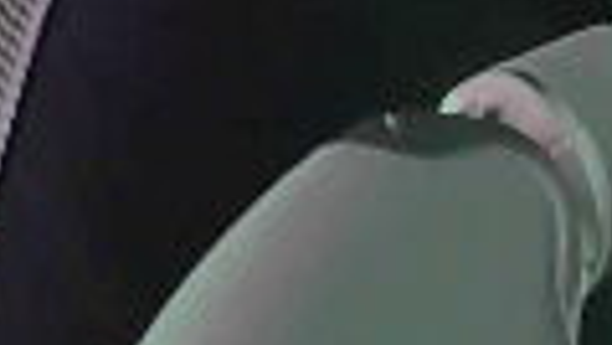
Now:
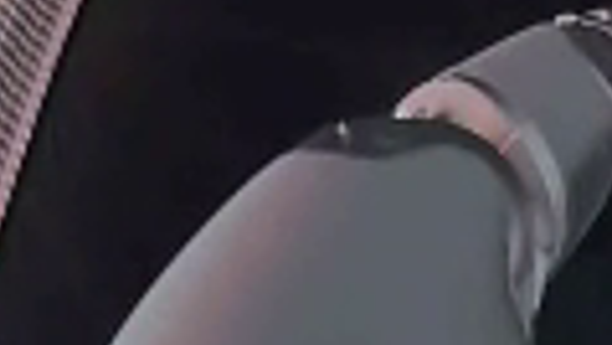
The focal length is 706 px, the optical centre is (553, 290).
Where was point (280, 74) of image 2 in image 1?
[265, 21]
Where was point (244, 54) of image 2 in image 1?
[228, 4]
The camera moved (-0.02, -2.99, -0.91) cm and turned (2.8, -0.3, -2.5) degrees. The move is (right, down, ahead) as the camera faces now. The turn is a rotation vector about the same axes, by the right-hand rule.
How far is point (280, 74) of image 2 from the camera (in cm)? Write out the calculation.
Same point in image 1: (265, 21)
Lens distortion: too large to triangulate
Depth ~ 94.8 cm
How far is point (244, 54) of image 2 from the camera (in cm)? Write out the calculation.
Same point in image 1: (228, 4)
Lens distortion: too large to triangulate
Depth ~ 98.5 cm
